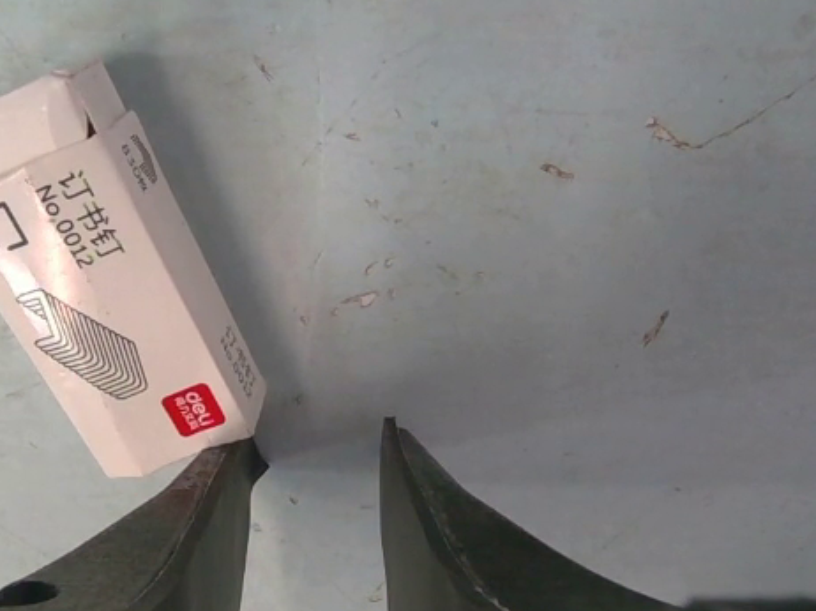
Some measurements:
- 2 cm of clearance, enough for the small white box?
Options: Yes | No
- No
